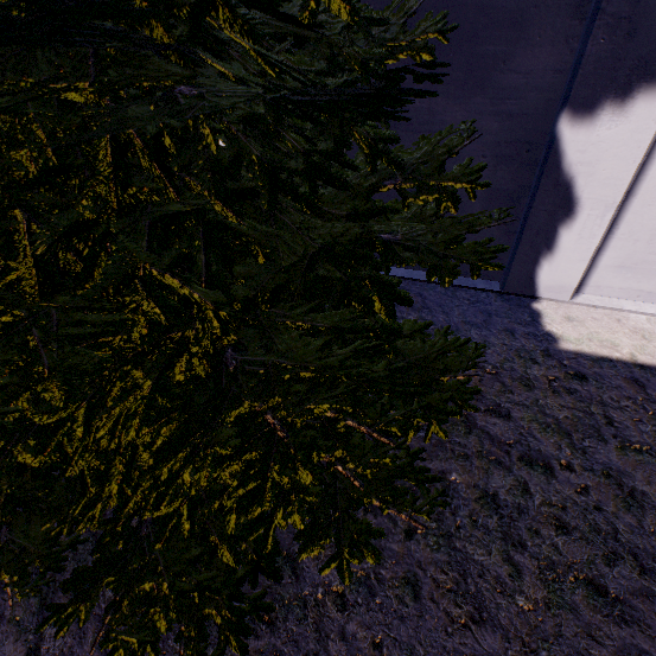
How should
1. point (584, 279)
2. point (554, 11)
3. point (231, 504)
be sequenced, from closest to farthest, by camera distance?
point (231, 504), point (554, 11), point (584, 279)

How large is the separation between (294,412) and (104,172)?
68.9 inches

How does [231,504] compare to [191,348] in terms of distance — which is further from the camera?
[231,504]

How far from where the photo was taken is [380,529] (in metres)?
2.60

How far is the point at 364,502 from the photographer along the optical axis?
9.11 ft

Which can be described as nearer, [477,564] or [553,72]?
[477,564]

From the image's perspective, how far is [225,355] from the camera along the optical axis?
1.96m

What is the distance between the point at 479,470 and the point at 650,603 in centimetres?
158

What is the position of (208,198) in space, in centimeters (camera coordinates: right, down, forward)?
(-79, -85, 241)

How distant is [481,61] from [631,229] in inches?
115

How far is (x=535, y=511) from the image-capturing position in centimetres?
399

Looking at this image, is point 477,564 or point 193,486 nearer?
point 193,486

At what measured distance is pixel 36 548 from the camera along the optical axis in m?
3.69

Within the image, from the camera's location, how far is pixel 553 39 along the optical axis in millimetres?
3941

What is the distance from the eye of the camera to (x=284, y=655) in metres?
3.33

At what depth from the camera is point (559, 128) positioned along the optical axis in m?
4.32

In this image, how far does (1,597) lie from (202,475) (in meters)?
4.15

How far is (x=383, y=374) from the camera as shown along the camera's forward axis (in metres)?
2.13

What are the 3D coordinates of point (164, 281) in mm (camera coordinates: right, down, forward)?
(-900, -257, 2026)

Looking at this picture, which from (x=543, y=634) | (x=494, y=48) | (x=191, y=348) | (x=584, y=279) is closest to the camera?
(x=191, y=348)

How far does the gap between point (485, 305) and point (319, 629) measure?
4.67m

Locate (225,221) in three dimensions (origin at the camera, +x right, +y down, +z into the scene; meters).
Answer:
(-0.67, -0.70, 2.40)

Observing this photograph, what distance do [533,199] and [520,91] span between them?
4.27ft
